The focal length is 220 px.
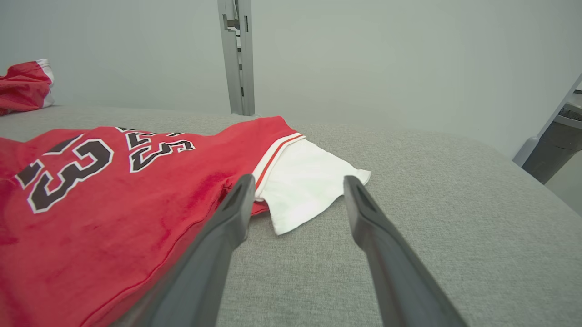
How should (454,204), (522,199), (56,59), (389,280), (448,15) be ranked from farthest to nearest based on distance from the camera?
1. (56,59)
2. (448,15)
3. (522,199)
4. (454,204)
5. (389,280)

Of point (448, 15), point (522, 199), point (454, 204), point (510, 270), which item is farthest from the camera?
point (448, 15)

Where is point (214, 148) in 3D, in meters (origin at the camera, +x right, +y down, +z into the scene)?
(-0.081, -0.016, 0.237)

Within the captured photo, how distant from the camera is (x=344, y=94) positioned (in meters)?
0.656

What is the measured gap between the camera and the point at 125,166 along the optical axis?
201 millimetres

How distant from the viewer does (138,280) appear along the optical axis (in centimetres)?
13.4

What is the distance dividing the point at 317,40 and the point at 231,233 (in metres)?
0.608

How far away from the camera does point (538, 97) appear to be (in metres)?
0.637

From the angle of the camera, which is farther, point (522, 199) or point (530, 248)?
point (522, 199)

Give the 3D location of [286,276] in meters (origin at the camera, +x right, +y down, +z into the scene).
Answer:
(-0.003, 0.085, 0.167)

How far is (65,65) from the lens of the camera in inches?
24.57

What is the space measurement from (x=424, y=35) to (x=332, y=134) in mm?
446

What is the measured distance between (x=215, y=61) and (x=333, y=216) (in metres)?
0.574

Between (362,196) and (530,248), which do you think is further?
(530,248)

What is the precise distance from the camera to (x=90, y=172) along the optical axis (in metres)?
0.197

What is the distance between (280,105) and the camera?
2.244ft

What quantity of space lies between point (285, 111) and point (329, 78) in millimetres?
162

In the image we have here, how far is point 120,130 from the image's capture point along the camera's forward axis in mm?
230

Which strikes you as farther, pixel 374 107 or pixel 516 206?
pixel 374 107

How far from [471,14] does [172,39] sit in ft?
2.495

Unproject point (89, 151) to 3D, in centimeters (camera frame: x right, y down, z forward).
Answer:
(-19.3, -1.2, 20.9)

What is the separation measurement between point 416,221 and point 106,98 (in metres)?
0.878

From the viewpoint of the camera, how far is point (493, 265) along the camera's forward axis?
0.186 meters
